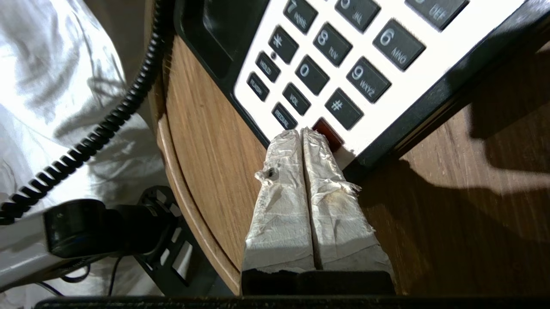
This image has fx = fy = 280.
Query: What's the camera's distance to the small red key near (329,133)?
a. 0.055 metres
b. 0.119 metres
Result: b. 0.119 metres
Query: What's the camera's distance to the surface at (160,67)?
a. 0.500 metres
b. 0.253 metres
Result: b. 0.253 metres
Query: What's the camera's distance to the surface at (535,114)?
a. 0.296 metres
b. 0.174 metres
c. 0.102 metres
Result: c. 0.102 metres
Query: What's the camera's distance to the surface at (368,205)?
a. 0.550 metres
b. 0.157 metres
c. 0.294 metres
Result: b. 0.157 metres
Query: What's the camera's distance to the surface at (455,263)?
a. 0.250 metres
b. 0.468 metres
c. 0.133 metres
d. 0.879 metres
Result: c. 0.133 metres
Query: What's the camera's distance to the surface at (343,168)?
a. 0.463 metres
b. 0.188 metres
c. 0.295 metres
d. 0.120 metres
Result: d. 0.120 metres
